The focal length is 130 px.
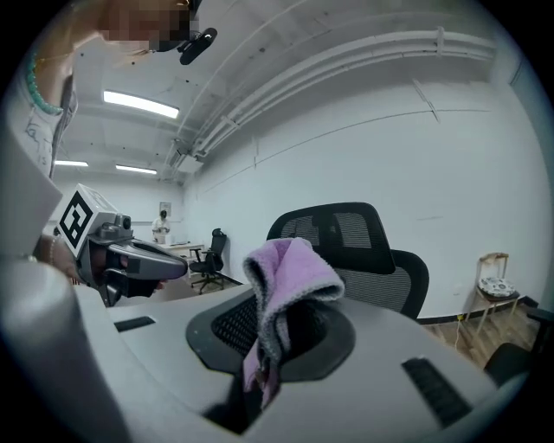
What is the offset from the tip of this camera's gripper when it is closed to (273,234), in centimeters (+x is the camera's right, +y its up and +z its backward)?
(-0.4, 0.7, -31.0)

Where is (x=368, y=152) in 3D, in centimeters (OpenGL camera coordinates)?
(91.1, 67.1, -107.5)

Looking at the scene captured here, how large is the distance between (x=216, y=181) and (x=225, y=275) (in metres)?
2.095

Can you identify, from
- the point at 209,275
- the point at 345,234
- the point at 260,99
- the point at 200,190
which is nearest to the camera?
the point at 345,234

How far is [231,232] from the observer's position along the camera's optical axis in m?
2.370

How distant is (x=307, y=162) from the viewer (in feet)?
4.895

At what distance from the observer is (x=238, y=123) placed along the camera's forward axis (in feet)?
5.713

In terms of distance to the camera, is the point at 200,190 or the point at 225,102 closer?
the point at 225,102

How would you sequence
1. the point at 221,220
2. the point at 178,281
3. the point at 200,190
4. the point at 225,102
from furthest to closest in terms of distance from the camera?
the point at 200,190 → the point at 221,220 → the point at 225,102 → the point at 178,281

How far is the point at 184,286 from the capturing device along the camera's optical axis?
0.603 metres

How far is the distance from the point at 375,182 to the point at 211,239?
123.74 inches

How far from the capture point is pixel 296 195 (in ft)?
5.167

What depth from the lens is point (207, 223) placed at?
9.892ft

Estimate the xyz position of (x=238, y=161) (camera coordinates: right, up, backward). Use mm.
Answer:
(-743, 1118, -2337)

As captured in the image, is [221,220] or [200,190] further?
[200,190]

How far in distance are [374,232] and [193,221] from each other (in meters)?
4.403

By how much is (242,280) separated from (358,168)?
2388mm

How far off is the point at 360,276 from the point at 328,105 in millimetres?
1951

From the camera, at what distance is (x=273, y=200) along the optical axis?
1791 mm

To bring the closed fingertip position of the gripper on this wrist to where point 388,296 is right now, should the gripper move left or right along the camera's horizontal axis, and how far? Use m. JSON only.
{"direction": "right", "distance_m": 0.262}

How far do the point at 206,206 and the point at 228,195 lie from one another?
3.311 ft

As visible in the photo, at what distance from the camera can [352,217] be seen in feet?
0.941

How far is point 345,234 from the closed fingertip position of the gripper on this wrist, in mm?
261

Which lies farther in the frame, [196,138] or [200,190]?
[200,190]

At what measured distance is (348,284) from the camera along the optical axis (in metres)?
0.293

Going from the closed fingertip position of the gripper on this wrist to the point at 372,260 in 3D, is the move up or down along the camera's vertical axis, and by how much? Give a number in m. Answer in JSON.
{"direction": "down", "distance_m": 0.036}

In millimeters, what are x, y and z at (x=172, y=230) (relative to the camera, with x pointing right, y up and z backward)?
(-3867, -404, -4093)
